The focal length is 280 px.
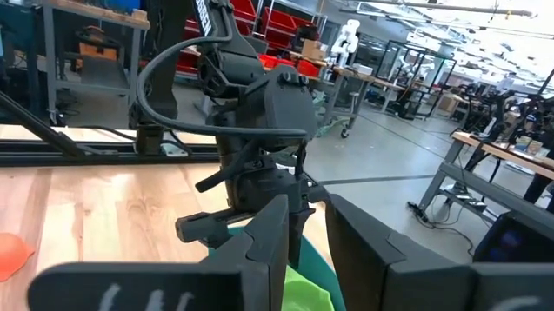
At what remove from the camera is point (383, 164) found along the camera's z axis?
3600 millimetres

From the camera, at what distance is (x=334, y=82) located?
3798 mm

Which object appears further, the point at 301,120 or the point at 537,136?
the point at 537,136

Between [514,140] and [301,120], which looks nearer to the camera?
[301,120]

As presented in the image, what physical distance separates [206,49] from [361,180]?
2.87 metres

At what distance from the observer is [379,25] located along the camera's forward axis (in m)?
5.64

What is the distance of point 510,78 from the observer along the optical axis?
191.09 inches

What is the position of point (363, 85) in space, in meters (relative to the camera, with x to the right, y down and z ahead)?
(1.252, -1.016, 4.070)

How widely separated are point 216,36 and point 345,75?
11.637 feet

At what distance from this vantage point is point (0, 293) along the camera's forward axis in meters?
0.31

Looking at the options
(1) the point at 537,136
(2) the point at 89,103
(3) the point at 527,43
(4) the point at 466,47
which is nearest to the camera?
(1) the point at 537,136

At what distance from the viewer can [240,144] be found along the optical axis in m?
0.31

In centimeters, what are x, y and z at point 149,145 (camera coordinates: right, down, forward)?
(-27.9, -2.2, 61.2)

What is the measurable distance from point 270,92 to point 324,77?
374.2cm

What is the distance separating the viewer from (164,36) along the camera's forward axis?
49.3cm

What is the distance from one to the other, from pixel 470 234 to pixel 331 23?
14.398 ft

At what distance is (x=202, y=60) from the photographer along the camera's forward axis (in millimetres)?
328

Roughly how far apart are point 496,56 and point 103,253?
252.82 inches

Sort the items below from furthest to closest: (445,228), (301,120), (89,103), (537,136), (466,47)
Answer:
(466,47) → (89,103) → (445,228) → (537,136) → (301,120)

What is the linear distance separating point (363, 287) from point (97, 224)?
474 mm

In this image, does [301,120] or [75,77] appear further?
[75,77]

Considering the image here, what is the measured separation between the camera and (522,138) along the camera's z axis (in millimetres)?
2206

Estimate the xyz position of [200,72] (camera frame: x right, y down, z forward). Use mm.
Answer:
(-91, -99, 334)
